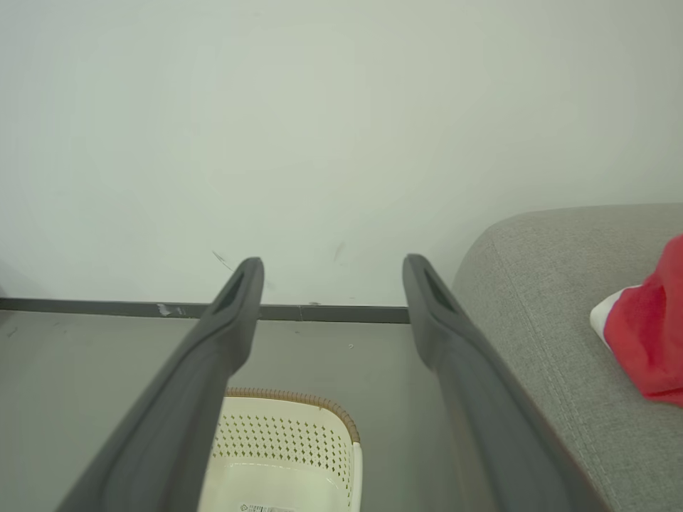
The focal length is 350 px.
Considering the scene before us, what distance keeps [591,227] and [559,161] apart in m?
0.202

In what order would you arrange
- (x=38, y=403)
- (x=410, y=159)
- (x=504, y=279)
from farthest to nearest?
(x=38, y=403) → (x=410, y=159) → (x=504, y=279)

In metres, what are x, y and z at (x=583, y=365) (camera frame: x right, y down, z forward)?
(0.171, 0.078, 0.259)

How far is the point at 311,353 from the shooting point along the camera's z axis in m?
0.727

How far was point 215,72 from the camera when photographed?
520mm

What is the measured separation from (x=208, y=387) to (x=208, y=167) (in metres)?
0.611

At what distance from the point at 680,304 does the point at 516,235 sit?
20.6 centimetres

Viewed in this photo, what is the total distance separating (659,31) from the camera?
0.431m

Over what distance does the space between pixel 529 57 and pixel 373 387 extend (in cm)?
56.2

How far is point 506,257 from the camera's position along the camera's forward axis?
393mm

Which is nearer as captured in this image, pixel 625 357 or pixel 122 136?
pixel 625 357

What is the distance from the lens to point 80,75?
21.31 inches

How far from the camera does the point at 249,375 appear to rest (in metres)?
0.687

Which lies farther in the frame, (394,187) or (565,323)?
(394,187)

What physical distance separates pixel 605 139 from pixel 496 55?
199 millimetres

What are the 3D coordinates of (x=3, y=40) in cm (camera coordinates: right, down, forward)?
(-56.5, -36.4, 51.8)

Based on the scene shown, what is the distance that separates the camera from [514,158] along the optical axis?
1.785 ft

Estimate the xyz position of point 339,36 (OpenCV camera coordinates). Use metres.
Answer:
(-0.003, -0.300, 0.475)

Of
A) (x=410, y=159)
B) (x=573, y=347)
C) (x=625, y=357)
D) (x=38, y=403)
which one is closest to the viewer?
(x=625, y=357)

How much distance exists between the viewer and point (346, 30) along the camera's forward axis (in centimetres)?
47.1

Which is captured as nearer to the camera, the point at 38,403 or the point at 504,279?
the point at 504,279

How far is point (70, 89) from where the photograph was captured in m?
0.557

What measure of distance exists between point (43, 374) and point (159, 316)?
272 millimetres
